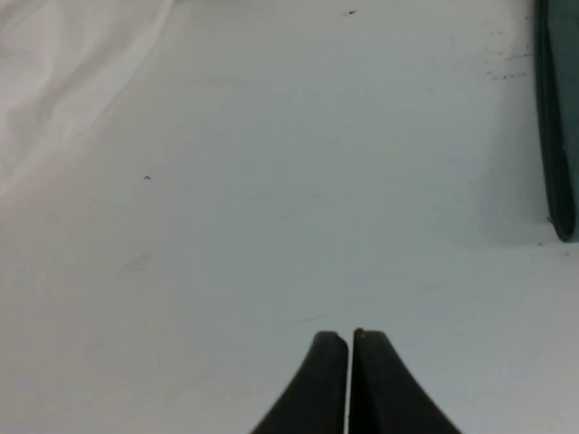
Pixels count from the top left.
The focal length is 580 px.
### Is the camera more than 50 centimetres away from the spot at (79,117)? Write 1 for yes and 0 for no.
0

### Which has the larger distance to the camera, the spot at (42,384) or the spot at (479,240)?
The spot at (42,384).

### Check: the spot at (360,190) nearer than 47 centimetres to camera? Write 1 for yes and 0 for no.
1

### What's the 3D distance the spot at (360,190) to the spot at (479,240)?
6.9 centimetres.

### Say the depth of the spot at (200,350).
33.2 centimetres.

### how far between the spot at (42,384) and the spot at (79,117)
15.5 centimetres.

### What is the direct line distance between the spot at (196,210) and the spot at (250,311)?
6.4 centimetres.

